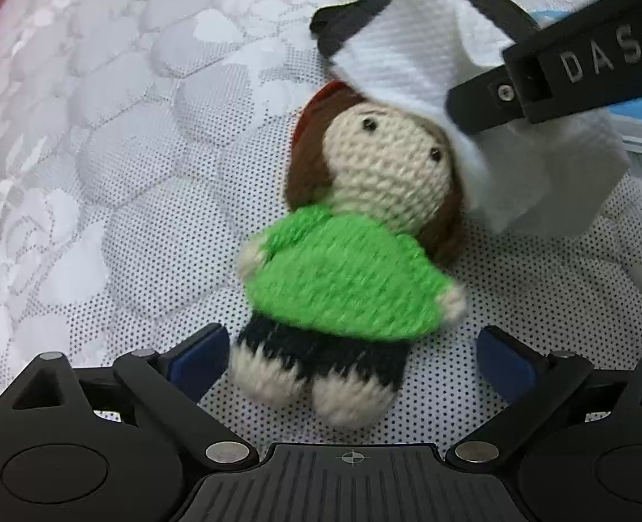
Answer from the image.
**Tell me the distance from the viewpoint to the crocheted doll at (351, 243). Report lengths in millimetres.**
128

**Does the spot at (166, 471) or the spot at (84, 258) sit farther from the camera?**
spot at (84, 258)

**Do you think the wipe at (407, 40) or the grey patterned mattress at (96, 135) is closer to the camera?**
wipe

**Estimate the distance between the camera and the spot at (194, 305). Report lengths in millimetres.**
180

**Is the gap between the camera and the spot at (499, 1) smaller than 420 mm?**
Yes

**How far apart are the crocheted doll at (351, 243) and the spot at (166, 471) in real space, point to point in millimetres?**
87

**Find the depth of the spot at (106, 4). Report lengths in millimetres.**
308

